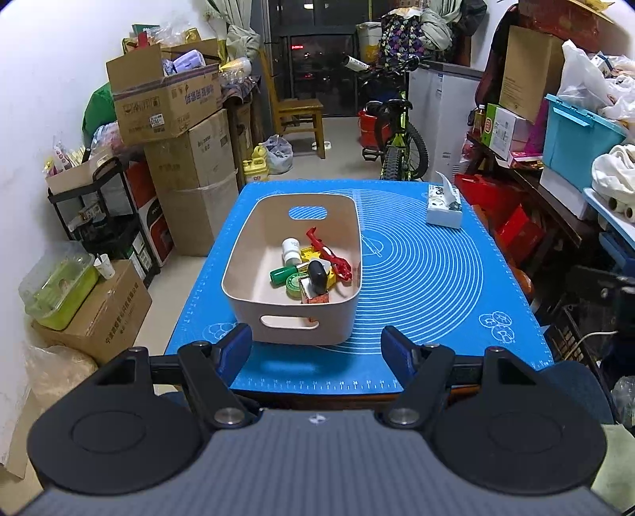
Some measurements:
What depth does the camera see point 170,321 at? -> 41.9 in
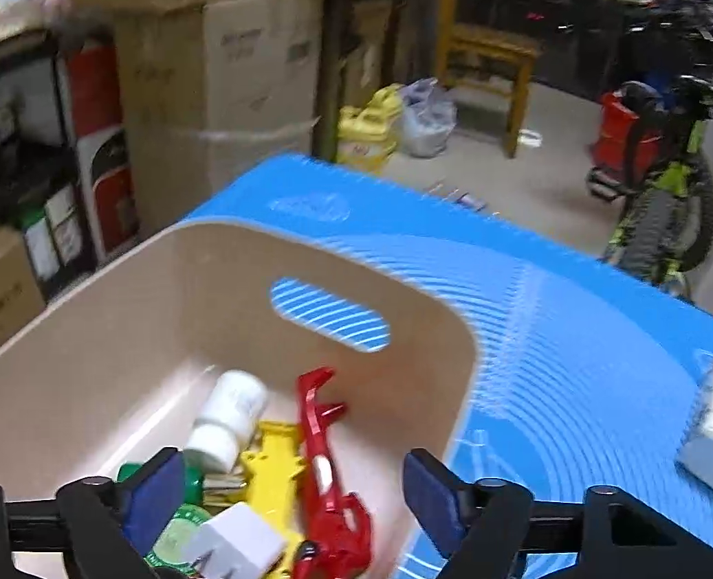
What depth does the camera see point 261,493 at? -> 10.6 in
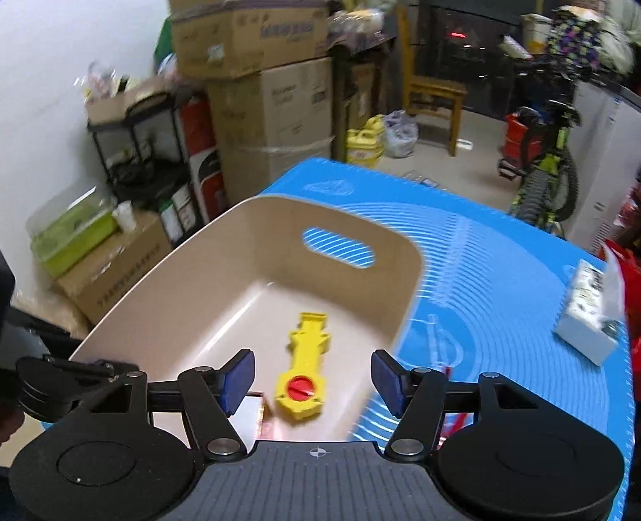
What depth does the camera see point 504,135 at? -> 85.7 in
